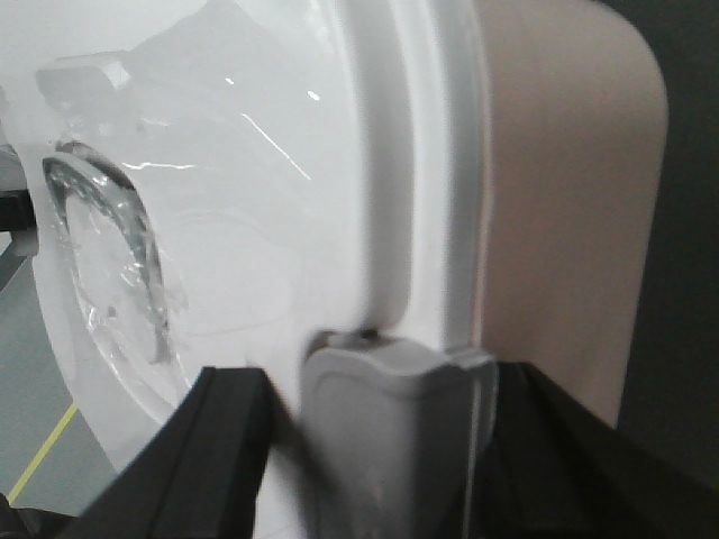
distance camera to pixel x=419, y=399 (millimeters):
78
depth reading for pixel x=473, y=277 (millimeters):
87
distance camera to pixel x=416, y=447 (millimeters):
81
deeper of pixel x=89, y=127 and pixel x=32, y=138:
pixel x=32, y=138
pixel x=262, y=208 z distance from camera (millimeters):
108
